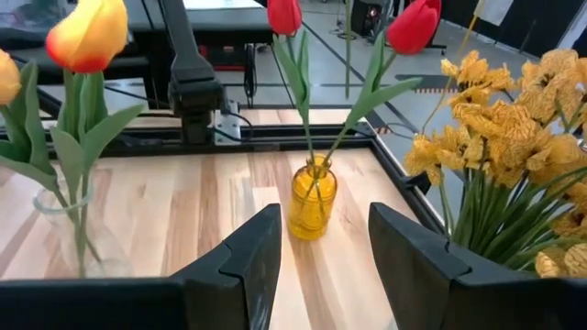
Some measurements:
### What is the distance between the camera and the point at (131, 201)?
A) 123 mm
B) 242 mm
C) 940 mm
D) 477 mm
D

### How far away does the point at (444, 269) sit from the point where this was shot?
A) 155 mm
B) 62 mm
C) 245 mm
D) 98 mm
B

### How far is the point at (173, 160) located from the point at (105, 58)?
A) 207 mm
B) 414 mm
B

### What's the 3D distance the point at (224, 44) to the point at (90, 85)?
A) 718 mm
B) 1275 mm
A

